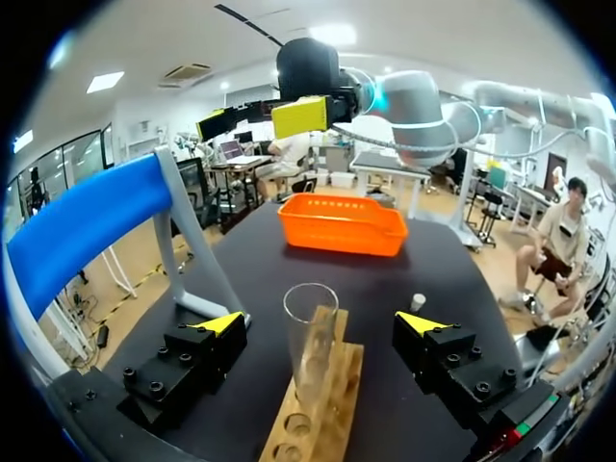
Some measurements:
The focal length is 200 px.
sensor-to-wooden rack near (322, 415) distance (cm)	12.0
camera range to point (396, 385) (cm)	20.2
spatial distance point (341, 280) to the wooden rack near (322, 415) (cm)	27.9
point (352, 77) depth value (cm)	21.9
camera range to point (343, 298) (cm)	34.6
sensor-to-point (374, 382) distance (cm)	20.9
